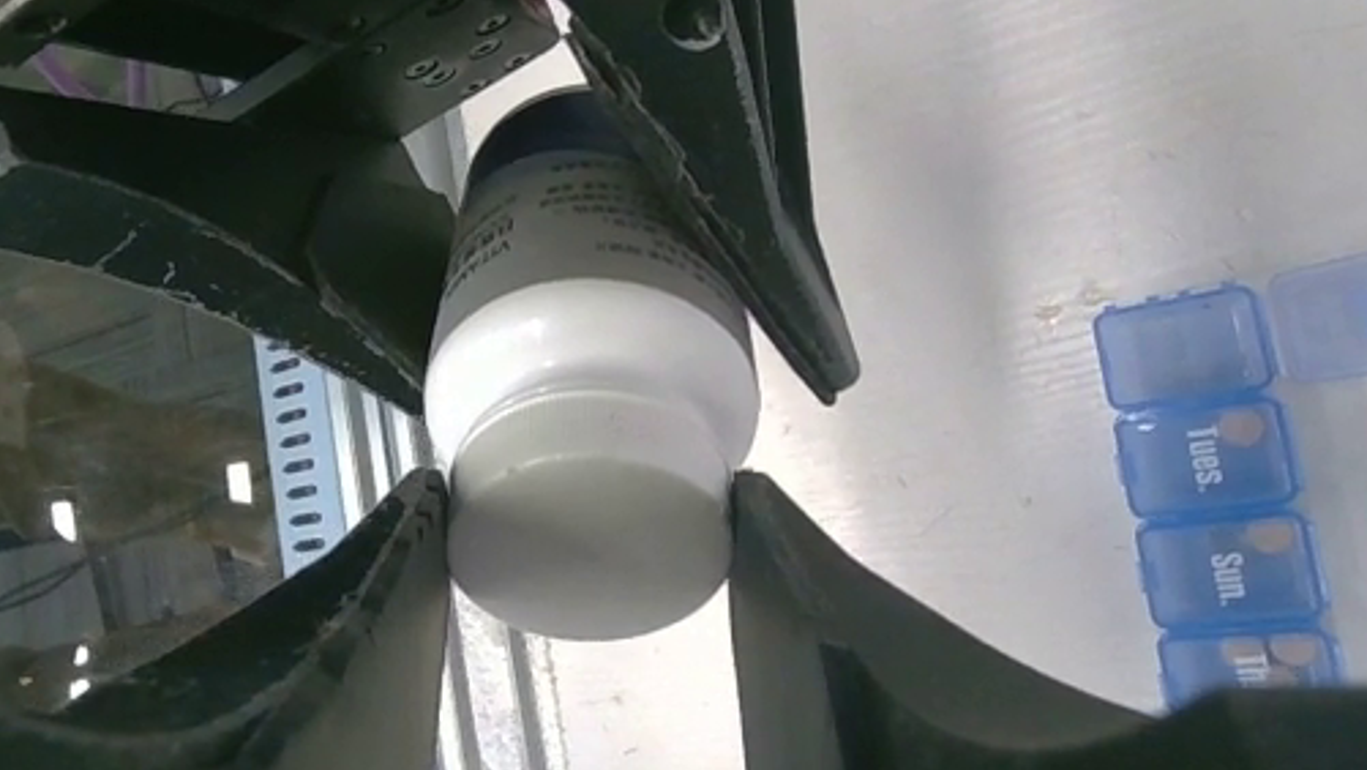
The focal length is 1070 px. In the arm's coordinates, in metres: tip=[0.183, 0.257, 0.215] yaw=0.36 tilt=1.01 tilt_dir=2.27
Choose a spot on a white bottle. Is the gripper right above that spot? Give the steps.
White bottle: at (590, 386)
Where the gripper would land: (594, 493)
Gap right in the picture: about 0.006 m
Gap up in the picture: about 0.015 m
Picture right, in the arm's axes = (cos(yaw), sin(yaw)) = (cos(0.36), sin(0.36)) = (0.936, 0.352)
Picture up, in the arm's axes = (-sin(yaw), cos(yaw)) = (-0.352, 0.936)
Move = gap right * picture right + gap up * picture up = 0.006 * (0.936, 0.352) + 0.015 * (-0.352, 0.936) = (0.000, 0.016) m
Goal = tip + move = (0.183, 0.257) + (0.000, 0.016) = (0.183, 0.273) m
Distance to move = sqrt(0.000^2 + 0.016^2) = 0.016 m
Lined up (within 0.02 m)? 0.016 < 0.02, so yes
